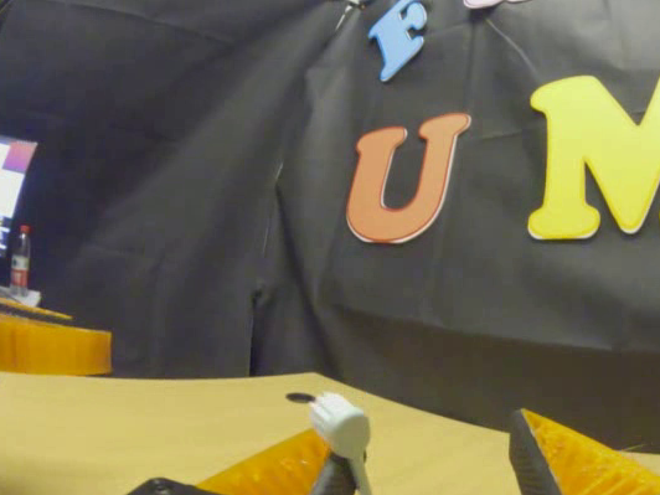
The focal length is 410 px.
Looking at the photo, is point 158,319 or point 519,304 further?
point 158,319

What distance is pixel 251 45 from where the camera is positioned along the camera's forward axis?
45.79 inches

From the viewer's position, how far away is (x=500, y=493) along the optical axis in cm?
30.9

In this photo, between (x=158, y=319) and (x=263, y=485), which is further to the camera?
(x=158, y=319)

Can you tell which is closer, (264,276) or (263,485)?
(263,485)

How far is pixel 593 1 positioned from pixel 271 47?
101.1 centimetres

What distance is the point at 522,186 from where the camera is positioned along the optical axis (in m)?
0.57

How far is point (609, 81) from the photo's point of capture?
0.47 metres

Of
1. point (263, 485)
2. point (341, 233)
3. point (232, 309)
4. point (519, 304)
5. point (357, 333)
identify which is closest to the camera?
point (263, 485)

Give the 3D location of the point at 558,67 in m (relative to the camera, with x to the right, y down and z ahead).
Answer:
(0.388, -0.377, 0.559)

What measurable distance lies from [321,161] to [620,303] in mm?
840

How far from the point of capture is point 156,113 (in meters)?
1.03

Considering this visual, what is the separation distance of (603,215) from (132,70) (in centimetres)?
126.7

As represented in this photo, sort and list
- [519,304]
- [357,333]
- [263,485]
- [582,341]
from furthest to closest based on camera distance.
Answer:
[357,333] > [519,304] > [582,341] > [263,485]

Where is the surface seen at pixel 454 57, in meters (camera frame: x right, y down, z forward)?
(0.259, -0.501, 0.788)

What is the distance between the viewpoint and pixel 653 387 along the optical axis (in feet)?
1.10

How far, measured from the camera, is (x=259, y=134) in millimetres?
1174

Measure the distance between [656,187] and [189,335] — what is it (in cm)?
110.3

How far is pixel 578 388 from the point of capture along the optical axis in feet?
1.36

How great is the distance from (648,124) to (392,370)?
638mm

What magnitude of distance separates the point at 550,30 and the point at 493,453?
854 millimetres

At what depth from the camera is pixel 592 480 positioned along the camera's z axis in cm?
7.0

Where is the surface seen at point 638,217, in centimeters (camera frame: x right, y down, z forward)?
(39.6, -4.4, 40.1)
